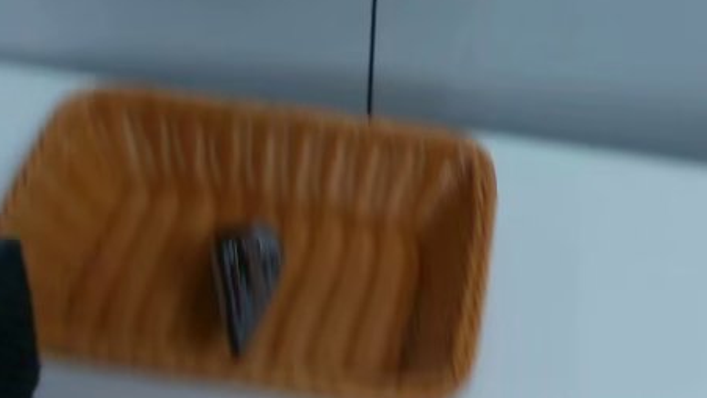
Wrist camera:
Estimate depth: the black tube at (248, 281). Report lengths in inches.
approximately 21.1 inches
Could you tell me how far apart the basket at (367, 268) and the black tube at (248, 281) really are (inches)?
approximately 4.7 inches
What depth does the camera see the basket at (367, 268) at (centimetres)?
approximately 63.8 centimetres
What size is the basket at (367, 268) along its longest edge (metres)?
approximately 0.289 metres
